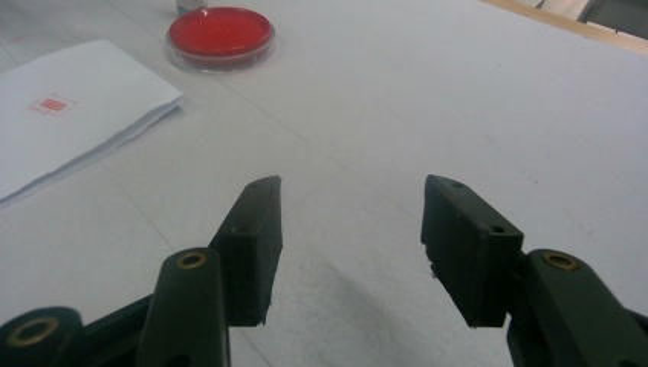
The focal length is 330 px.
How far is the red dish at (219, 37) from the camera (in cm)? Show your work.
True span ≈ 7.4 cm
Edge pixels: (168, 38), (272, 38)
Span in pixels = 272 − 168 = 104 px
Distance = focal length × true span / span in pixels = 330 × 7.4 / 104 = 23.5 cm
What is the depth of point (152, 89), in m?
0.204
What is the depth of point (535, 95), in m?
0.241
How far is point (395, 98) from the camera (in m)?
0.229
